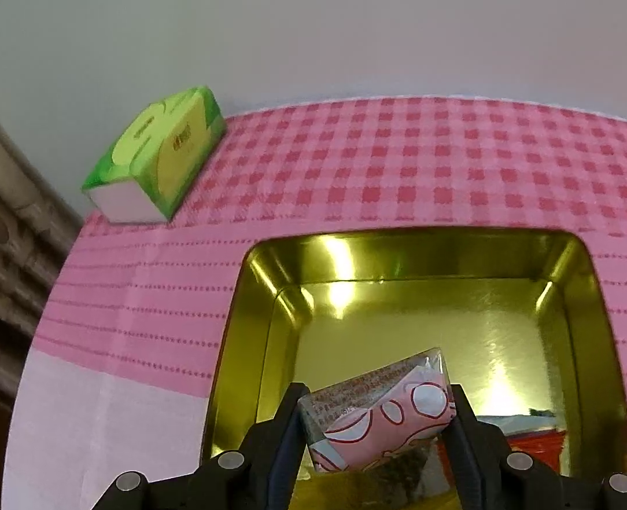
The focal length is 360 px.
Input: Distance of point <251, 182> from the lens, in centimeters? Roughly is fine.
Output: about 30 cm
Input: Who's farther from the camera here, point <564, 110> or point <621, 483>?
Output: point <564, 110>
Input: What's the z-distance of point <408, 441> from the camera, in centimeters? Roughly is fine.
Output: about 8 cm
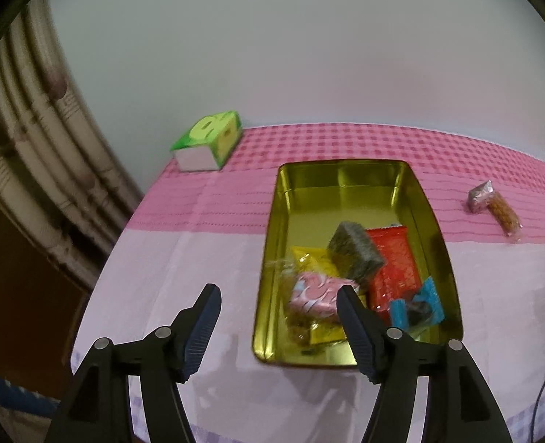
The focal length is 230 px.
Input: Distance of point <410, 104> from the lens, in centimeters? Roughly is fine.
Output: about 35 cm
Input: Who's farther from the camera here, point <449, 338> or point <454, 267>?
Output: point <454, 267>
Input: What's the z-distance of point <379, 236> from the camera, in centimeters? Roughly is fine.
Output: about 21 cm
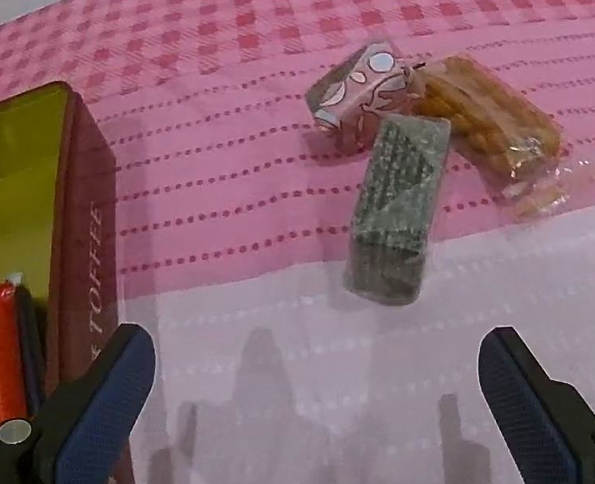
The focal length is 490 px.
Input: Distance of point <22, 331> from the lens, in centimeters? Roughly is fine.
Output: about 17 cm
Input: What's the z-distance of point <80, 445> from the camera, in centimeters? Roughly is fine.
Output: about 7 cm
